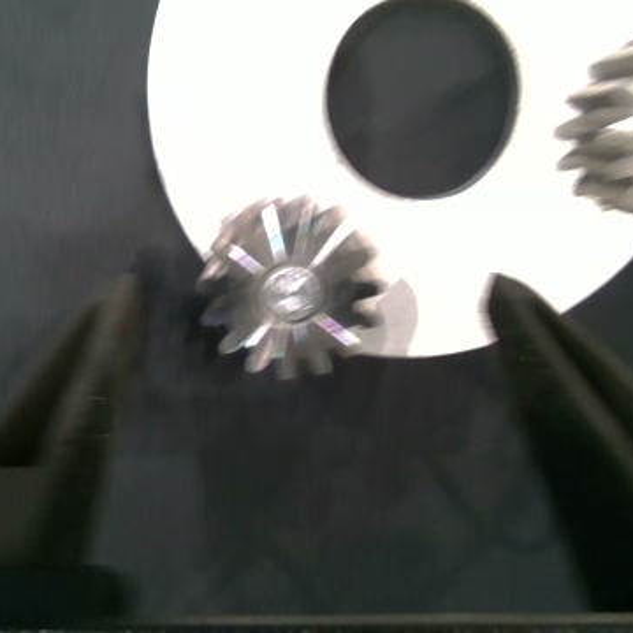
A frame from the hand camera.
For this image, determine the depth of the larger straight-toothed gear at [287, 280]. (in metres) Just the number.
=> 0.128
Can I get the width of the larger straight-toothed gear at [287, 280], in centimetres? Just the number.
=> 3.7
